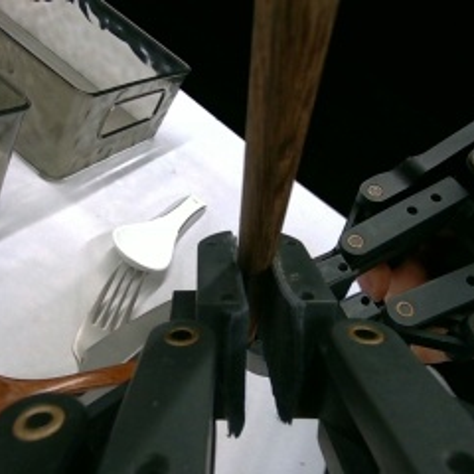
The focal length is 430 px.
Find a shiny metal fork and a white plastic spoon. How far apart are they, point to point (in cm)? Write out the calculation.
Shiny metal fork: at (111, 311), depth ≈ 25.8 cm
White plastic spoon: at (145, 239), depth ≈ 29.6 cm
Offset across the image ≈ 4.5 cm
Depth offset = 29.6 − 25.8 = 3.8 cm
Straight-line distance = √(offset across the image² + depth offset²) = √(4.5² + 3.8²) = 5.9 cm
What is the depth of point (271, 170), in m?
0.071
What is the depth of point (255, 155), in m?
0.070
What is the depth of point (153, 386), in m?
0.060
